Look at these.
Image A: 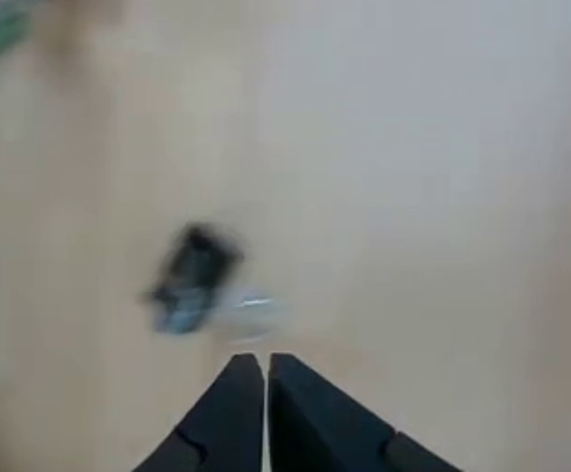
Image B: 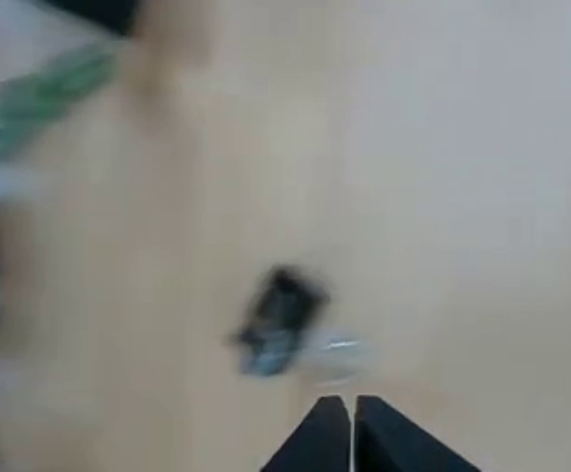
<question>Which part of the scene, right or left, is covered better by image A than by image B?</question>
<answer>right</answer>
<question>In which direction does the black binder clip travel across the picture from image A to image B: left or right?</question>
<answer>right</answer>
